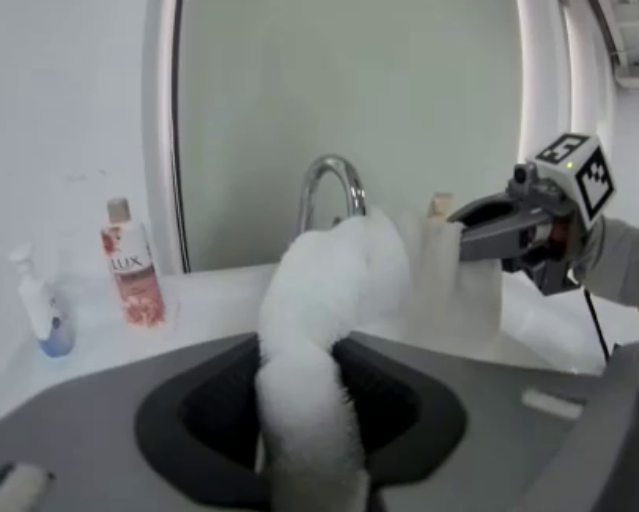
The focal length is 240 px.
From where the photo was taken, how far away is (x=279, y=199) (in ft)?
1.862

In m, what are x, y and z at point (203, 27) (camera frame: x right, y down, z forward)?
(-0.242, -0.494, 0.329)

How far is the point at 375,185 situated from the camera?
66.5 cm

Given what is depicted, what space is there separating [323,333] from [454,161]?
89.6 cm

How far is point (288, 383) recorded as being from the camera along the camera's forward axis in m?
0.096

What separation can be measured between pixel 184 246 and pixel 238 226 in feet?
0.471

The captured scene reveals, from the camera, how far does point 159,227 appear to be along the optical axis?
0.396 meters

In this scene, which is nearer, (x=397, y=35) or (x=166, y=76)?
(x=166, y=76)

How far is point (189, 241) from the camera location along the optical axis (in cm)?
52.2

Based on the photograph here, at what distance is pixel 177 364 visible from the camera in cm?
7.4

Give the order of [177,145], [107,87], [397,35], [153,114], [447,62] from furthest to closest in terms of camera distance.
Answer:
[447,62]
[397,35]
[177,145]
[153,114]
[107,87]

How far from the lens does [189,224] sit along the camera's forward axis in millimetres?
506

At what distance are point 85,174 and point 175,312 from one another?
28.8 cm

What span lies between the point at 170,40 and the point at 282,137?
1.119ft

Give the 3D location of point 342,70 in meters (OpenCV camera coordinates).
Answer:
(0.072, -0.468, 0.490)

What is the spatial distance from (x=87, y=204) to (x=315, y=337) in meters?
0.447

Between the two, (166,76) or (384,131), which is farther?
(384,131)

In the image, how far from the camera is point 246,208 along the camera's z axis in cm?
54.4

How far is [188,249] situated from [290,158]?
0.342 meters

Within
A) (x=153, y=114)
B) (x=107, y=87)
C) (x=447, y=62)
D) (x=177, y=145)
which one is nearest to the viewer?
(x=107, y=87)

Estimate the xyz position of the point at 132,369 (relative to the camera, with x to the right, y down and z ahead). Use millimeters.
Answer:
(-62, 42, 65)

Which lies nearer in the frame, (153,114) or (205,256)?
(153,114)

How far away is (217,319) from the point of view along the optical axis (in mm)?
375
